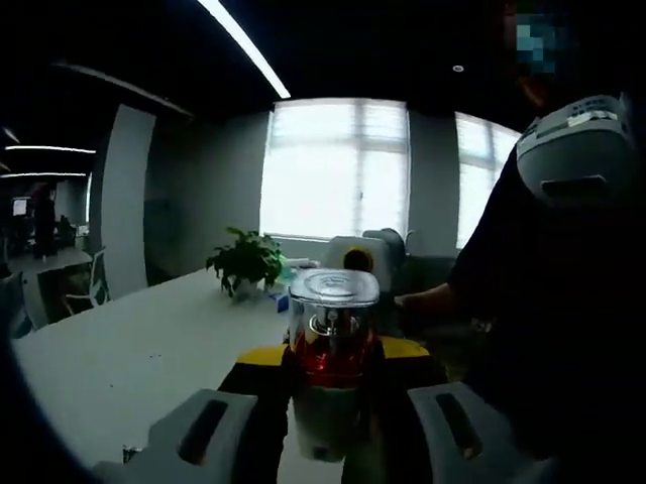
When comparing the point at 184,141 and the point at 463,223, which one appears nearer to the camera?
the point at 463,223

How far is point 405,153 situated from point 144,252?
4531mm

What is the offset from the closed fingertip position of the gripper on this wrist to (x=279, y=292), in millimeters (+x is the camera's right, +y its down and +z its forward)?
(-233, 202, 888)

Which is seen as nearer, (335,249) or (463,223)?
(335,249)

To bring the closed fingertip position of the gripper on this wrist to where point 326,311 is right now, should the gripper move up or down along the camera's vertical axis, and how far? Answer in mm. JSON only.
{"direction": "up", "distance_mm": 24}

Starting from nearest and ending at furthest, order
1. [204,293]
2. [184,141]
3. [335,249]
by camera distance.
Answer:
[335,249], [204,293], [184,141]

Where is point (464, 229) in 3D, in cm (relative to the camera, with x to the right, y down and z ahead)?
(168.8, -14.9, 222.5)

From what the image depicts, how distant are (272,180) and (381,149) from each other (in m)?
1.39

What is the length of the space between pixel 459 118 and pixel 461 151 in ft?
1.62

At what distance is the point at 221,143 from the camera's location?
2548mm

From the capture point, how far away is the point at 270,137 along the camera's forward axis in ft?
8.13

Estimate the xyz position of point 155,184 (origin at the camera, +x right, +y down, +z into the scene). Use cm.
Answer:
(-298.2, -100.3, 273.6)

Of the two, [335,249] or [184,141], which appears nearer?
[335,249]

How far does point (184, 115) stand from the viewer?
2.51 metres

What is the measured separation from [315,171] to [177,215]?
7.409ft

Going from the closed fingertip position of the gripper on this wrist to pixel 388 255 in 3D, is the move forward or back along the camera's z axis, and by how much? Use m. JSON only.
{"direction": "forward", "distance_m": 0.067}

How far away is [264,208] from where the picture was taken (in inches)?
102.19

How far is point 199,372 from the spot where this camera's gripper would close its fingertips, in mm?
581

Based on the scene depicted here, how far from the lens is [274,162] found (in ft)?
8.26

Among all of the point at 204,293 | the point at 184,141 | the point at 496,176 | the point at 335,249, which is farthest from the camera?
the point at 184,141

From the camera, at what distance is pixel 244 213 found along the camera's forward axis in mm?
2595

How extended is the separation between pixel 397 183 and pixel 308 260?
1.39m

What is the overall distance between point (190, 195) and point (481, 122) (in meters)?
4.32

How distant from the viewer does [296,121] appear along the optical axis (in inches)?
94.98

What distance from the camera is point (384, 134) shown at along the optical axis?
7.440 ft

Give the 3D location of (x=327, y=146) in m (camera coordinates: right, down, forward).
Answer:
(0.006, -1.140, 2.393)

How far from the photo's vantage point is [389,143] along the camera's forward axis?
2.27 m
